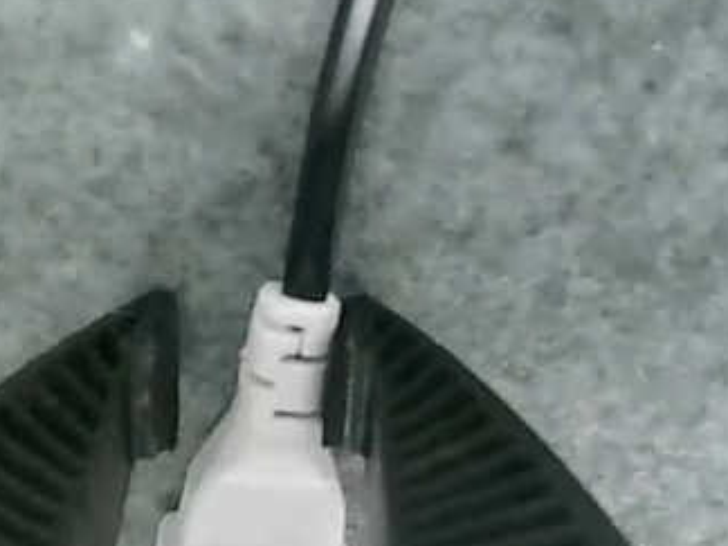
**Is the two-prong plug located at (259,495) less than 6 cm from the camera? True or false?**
false

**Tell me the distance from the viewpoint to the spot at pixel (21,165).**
Its depth is about 10.5 cm.

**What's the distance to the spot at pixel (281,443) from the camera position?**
Around 11.3 cm.

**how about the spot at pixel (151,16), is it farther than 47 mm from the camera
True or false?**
true

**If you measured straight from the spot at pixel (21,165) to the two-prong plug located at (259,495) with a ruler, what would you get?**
Close to 4.5 cm.

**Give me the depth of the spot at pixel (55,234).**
It's about 10.9 cm away.

